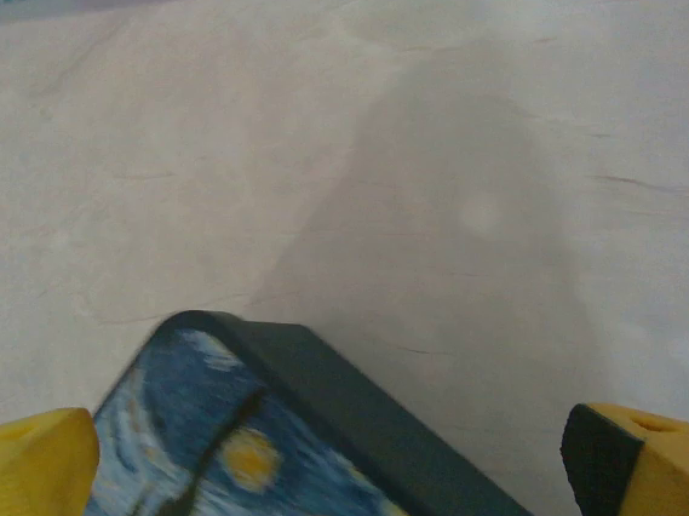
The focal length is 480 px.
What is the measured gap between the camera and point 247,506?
104mm

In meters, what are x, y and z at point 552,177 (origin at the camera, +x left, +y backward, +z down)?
(-0.074, -0.172, -0.029)

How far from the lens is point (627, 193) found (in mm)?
165

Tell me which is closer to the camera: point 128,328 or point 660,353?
point 660,353

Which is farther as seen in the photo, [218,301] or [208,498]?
[218,301]

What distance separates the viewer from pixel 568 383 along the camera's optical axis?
0.161 meters

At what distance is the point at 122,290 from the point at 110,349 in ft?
0.088

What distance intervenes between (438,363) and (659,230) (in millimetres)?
86

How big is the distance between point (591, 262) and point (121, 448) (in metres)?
0.154

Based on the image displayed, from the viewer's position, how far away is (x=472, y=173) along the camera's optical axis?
17.9 cm

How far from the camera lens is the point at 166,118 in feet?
0.716

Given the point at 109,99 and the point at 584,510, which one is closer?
the point at 584,510

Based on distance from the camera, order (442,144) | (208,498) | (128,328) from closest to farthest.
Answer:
(208,498) < (442,144) < (128,328)

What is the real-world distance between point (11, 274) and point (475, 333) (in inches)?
8.67

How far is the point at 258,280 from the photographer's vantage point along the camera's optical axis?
0.194 m

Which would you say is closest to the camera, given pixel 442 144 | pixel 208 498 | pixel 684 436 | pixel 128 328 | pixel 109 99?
pixel 684 436

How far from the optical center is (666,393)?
0.154 meters

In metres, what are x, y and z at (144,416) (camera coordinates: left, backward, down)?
(0.049, -0.114, 0.039)

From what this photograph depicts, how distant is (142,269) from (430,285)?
12.6cm

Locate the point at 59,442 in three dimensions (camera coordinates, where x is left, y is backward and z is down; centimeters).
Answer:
(5.0, -8.0, 3.2)

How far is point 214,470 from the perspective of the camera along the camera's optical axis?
0.351 ft

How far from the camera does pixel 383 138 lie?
19.0 centimetres
